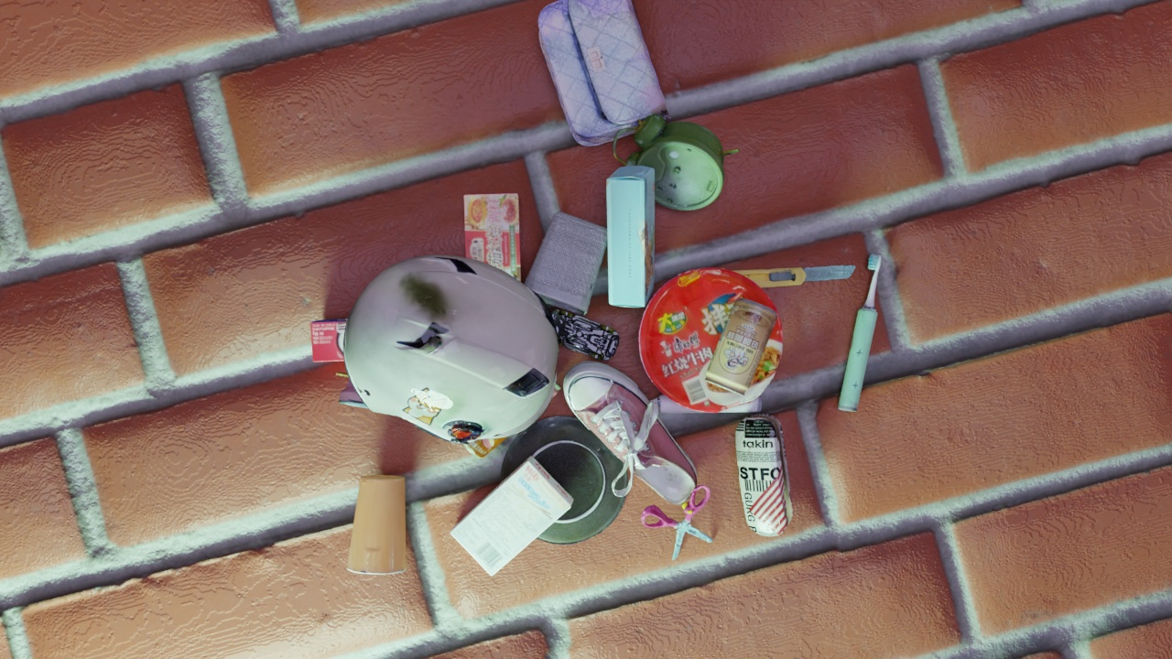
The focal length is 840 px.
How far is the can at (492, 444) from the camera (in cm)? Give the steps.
Opposite edges: (466, 450), (559, 388)
Actual size ≈ 15.1 cm
Size in pixels = √((559 − 466)² + (450 − 388)²) = 112 px
Distance = focal length × actual size ÷ size in pixels = 840 × 15.1 ÷ 112 = 113.2 cm
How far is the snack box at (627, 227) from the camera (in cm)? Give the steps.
Opposite edges: (630, 165), (630, 308)
Actual size ≈ 18.7 cm
Size in pixels = 308 − 165 = 143 px
Distance = focal length × actual size ÷ size in pixels = 840 × 18.7 ÷ 143 = 109.8 cm
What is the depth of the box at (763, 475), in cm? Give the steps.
Opposite edges: (757, 415), (770, 536)
Actual size ≈ 16.8 cm
Size in pixels = √((770 − 757)² + (536 − 415)²) = 122 px
Distance = focal length × actual size ÷ size in pixels = 840 × 16.8 ÷ 122 = 115.7 cm
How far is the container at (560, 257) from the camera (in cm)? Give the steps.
Opposite edges: (584, 220), (552, 305)
Actual size ≈ 12.2 cm
Size in pixels = √((584 − 552)² + (305 − 220)²) = 91 px
Distance = focal length × actual size ÷ size in pixels = 840 × 12.2 ÷ 91 = 112.6 cm
